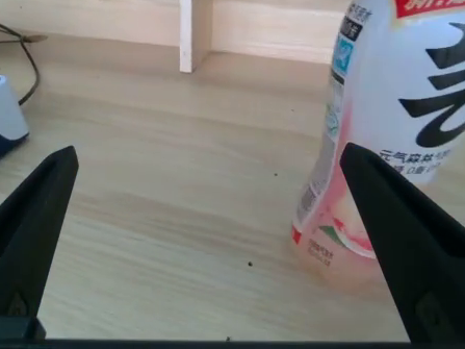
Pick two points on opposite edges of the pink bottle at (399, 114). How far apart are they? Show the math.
Physical size: about 6.3 cm
Edge pixels: (331, 69), (452, 149)
Size in the image = sqrt((452 - 331)^2 + (149 - 69)^2) = 145 px
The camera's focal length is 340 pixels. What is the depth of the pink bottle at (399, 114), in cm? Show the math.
Distance from the camera = focal length * physical size / size in the image = 340 * 6.3 / 145 = 14.8 cm
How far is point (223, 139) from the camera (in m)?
0.358
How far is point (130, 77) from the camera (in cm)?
49.5
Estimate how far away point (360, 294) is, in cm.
21.6
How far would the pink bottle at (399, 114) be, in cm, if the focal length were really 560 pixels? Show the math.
Distance from the camera = focal length * physical size / size in the image = 560 * 6.3 / 145 = 24.3 cm
